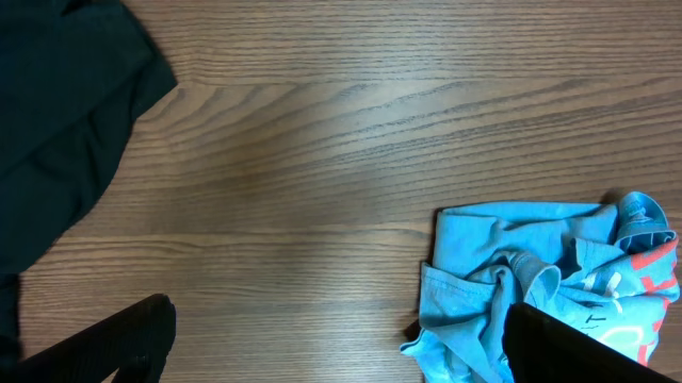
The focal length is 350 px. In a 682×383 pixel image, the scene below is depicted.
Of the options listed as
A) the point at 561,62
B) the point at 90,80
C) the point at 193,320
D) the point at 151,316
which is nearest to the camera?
the point at 151,316

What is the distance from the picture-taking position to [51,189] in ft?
0.880

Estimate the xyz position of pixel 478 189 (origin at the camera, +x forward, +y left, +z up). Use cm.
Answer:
(30.4, -12.0, 0.2)

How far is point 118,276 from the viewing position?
0.304 m

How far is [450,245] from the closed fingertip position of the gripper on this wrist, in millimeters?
212

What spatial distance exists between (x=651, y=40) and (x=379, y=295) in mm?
316

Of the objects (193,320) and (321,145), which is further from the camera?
(193,320)

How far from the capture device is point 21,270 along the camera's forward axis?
283 mm

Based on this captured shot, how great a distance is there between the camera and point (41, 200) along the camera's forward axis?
0.269 m

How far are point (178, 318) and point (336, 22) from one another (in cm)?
29.2

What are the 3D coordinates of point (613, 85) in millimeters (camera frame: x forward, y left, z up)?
(292, -231, 91)

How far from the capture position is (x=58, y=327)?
1.019 ft

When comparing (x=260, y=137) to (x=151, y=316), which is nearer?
(x=151, y=316)

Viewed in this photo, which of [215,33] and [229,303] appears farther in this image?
[229,303]

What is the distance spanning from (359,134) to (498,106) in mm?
120

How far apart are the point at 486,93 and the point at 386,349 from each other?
0.249m

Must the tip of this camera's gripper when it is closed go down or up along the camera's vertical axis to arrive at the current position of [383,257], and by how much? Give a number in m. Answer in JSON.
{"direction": "down", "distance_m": 0.026}

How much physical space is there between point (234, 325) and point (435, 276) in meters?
0.187

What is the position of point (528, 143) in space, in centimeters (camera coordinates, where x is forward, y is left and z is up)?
(29.8, -16.1, 4.3)

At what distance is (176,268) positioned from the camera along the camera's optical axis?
1.003 ft

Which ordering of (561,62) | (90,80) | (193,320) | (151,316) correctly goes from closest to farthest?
(151,316)
(90,80)
(561,62)
(193,320)

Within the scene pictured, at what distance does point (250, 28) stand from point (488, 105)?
204mm

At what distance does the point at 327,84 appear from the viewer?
0.927ft

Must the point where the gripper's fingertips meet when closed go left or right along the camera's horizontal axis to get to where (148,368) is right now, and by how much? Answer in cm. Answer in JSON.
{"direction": "left", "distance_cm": 4.6}

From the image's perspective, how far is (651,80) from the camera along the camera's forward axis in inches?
11.50

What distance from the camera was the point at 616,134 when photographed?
299 millimetres

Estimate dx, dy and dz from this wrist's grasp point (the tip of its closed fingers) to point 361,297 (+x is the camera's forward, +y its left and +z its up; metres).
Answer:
(0.223, -0.019, -0.063)
